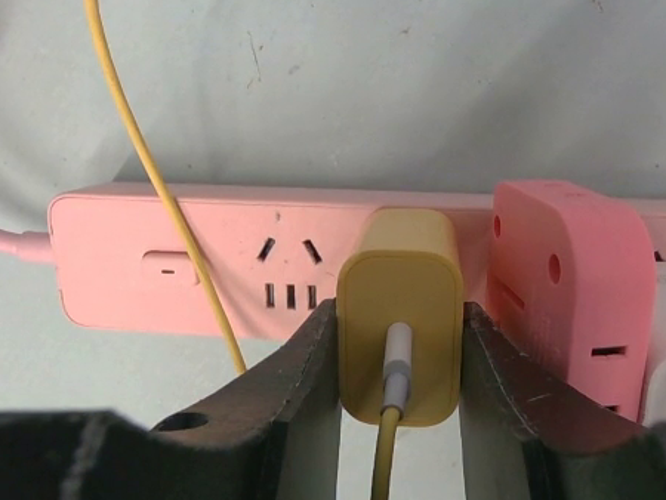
If someone named the wrong side of the pink power strip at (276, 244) for the pink adapter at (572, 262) from the camera's view, which side would the error say: right or left?
(A) left
(B) right
Answer:
A
If something moved straight from the lens to each object at the same pace, which trip, to the pink power strip or the pink adapter, would be slower?
(A) the pink power strip
(B) the pink adapter
Answer:
A
If this scene were split into depth-ordered layers for compositing, would the layer for the pink power strip sit below the layer for the pink adapter?
(A) no
(B) yes
Answer:
B
To centre the pink adapter in the frame, would a right or left pan of the camera help?
(A) left
(B) right
Answer:
B
If a person described the yellow plug as being to the left of the pink power strip here, did they make an error?
(A) no
(B) yes
Answer:
B
